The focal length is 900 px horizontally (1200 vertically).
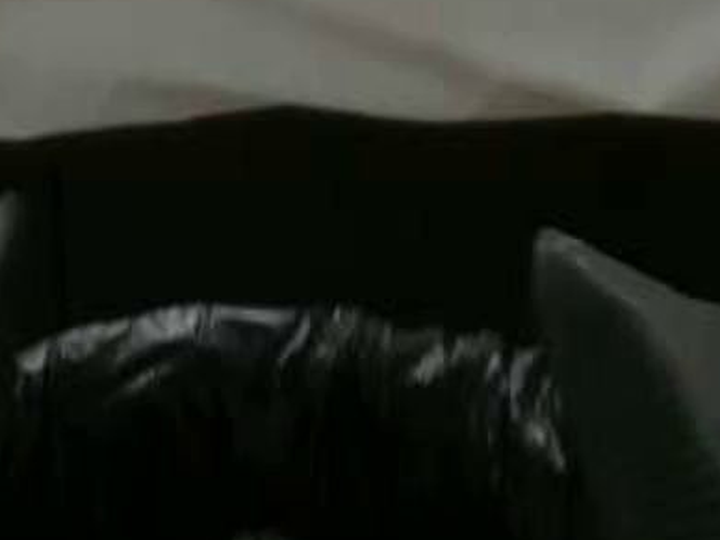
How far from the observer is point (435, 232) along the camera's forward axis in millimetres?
479

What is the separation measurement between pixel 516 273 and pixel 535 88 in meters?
0.087

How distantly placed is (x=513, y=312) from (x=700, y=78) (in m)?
0.127

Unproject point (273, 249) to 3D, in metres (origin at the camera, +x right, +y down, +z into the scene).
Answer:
(-0.046, -0.008, 0.464)

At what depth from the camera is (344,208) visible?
1.523ft

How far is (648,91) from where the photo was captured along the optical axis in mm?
454

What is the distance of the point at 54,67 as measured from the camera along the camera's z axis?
15.50 inches

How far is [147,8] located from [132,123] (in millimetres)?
45

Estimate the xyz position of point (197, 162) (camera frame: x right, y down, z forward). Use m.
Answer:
(-0.081, -0.040, 0.440)

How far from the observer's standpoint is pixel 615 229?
503 millimetres

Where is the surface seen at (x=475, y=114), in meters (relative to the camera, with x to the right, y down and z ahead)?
(0.052, -0.055, 0.442)

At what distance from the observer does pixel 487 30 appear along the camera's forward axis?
43.0 centimetres

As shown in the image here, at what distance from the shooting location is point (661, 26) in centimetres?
45.2

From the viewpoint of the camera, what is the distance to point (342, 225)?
1.531 feet

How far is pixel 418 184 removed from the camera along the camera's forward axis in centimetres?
46.8
